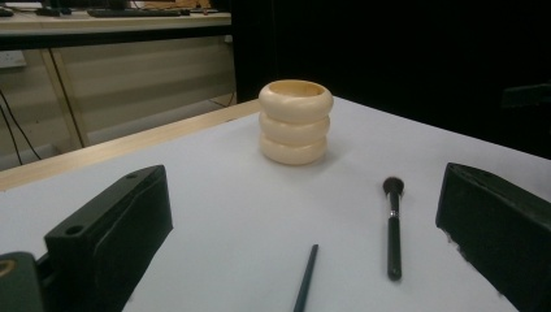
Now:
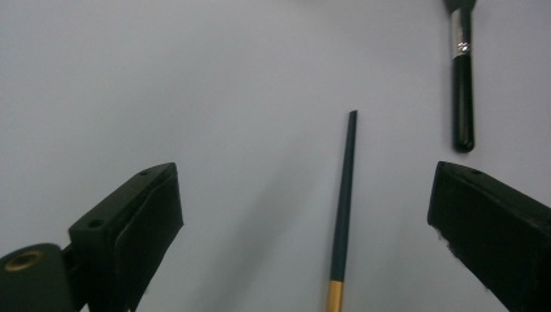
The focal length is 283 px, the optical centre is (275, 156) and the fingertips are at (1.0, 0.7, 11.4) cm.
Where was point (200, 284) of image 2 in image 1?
out of view
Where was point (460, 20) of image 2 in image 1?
[390, 198]
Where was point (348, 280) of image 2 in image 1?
out of view
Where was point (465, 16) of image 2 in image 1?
[394, 196]
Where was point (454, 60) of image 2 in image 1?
[387, 220]
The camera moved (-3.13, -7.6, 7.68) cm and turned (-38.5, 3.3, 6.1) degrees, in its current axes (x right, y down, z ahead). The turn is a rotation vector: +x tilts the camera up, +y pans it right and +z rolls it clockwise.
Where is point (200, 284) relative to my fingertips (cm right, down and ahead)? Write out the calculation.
Match in image 1: out of view, so can't triangulate
Depth ≈ 15.1 cm
Right of the camera = (x − centre x) × depth / focal length = (200 − 275) × 15.1 / 283 = -4.0 cm
Down from the camera = (y − centre y) × depth / focal length = (284 − 156) × 15.1 / 283 = 6.8 cm
From the fingertips = (right, down, depth) − fingertips = (-4.0, 6.8, 15.1) − (1.0, 0.7, 11.4) = (-5.0, 6.1, 3.7) cm
Between the fingers? no
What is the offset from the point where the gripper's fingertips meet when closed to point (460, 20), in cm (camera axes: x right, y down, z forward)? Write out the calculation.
Match in image 1: (390, 198)
Lens distortion: small
Without the rotation = (390, 198) rotated by (38.5, -3.3, -6.1) degrees = (380, -21)
Disparity in x = 380 − 460 = -80 px
Pixels from centre = 380 − 275 = 105 px
Depth = (focal length × move right − pixels from centre × move ahead) / disparity = (283 × (-3.13) − 105 × 7.68) / (-80) = (-885.79 − 806.4) / (-80) = -1692.19 / (-80) = 21.2 cm
Right of the camera ≈ 14.1 cm
Down from the camera ≈ -10.3 cm
From the fingertips = (right, down, depth) − fingertips = (14.1, -10.3, 21.2) − (1.0, 0.7, 11.4) = (13.1, -11.0, 9.8) cm
Between the fingers? no
